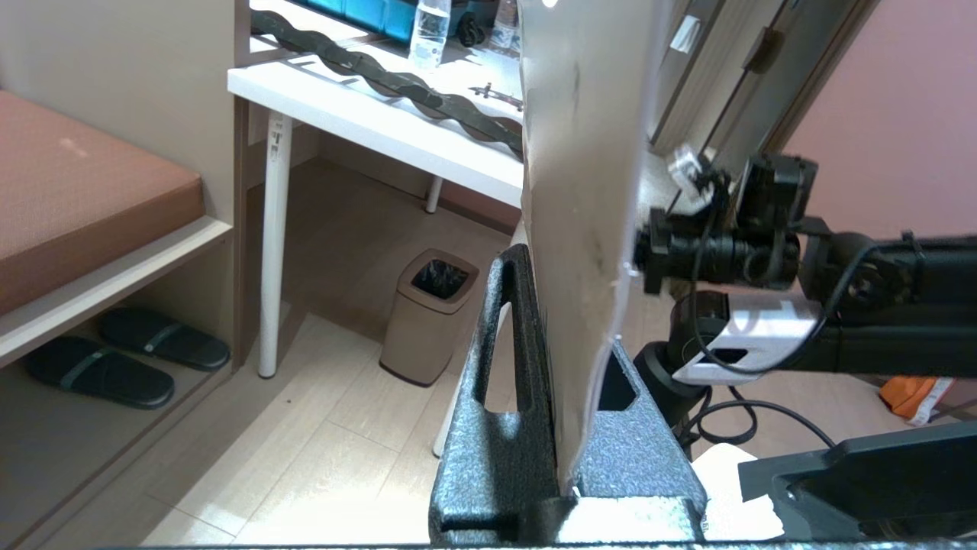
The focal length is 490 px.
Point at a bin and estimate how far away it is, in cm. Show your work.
Pixel: (427, 316)
Edge pixels: (405, 380), (447, 252)
Size in the image = √((447 - 405)² + (380 - 252)²) = 135 px
True size ≈ 35.4 cm
Distance = focal length · true size / size in the image = 490 · 35.4 / 135 = 128.5 cm
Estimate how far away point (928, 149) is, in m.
1.482
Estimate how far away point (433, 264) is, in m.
1.239
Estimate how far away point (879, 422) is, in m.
1.827
